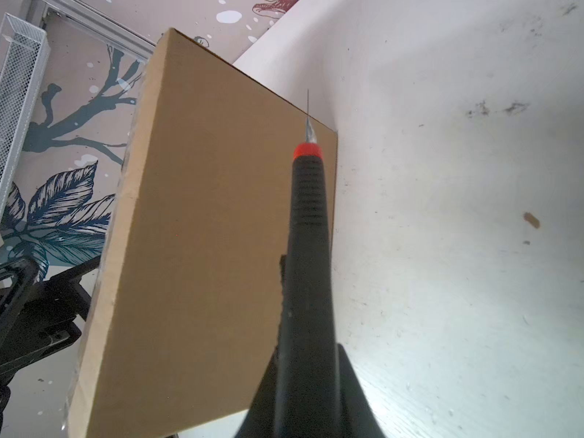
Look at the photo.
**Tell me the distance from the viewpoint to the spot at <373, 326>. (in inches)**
About 7.5 in from the camera.

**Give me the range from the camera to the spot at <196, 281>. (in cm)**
Depth: 16.3 cm.

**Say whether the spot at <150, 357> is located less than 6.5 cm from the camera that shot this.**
no

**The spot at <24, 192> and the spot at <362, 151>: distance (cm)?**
approx 75.0 cm

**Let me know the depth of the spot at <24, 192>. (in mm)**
Its depth is about 590 mm.

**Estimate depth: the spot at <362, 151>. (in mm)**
Roughly 229 mm.

